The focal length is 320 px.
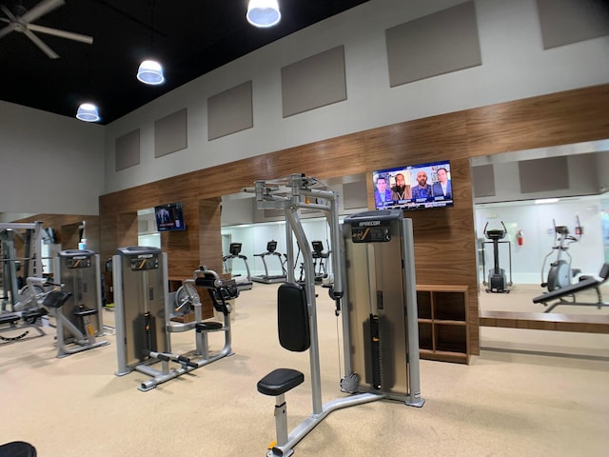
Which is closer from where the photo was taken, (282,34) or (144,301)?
(144,301)

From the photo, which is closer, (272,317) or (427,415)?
(427,415)

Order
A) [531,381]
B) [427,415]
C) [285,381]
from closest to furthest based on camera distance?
1. [285,381]
2. [427,415]
3. [531,381]

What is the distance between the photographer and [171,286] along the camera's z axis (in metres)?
7.08

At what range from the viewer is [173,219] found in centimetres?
704

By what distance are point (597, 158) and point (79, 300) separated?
11027mm

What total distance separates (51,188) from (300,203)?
8483 mm

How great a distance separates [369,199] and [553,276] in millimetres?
5399

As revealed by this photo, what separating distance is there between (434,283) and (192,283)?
3.36 m

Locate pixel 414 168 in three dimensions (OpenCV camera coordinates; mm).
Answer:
(1510, -817, 4434)

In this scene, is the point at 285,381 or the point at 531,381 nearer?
the point at 285,381

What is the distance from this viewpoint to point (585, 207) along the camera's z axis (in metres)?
8.31

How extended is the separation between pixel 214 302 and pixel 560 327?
14.3 feet

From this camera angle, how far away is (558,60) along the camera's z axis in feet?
12.4

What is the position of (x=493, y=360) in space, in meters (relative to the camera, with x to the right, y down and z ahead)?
(2.34, 1.63, 4.00)

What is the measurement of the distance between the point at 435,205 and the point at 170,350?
4199mm

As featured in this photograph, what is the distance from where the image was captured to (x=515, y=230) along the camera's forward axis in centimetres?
927

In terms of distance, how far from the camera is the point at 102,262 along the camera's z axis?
885 cm

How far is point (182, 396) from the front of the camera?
3375 millimetres

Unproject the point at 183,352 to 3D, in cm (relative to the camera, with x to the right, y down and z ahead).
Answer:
(-180, 184, 479)

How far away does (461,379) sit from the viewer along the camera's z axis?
11.5ft

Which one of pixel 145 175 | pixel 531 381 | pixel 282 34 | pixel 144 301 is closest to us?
pixel 531 381

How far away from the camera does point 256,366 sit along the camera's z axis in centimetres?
412
